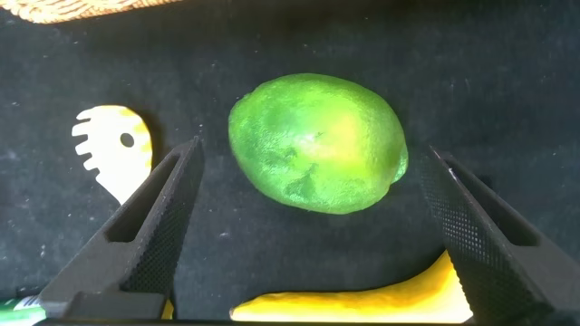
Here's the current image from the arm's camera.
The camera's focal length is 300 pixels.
Q1. Which sits in front relative to the camera, the spot at pixel [518, 208] or the spot at pixel [373, 57]? Reply in plain English.
A1. Should be the spot at pixel [373, 57].

Q2. Does the spot at pixel [310, 34] lie beyond 30 cm of the camera?
A2. Nope

Q3. the depth at the spot at pixel [522, 236]? Give it in centimeters. Reply in plain English.
A3. The camera is 8.1 cm from the spot at pixel [522, 236].

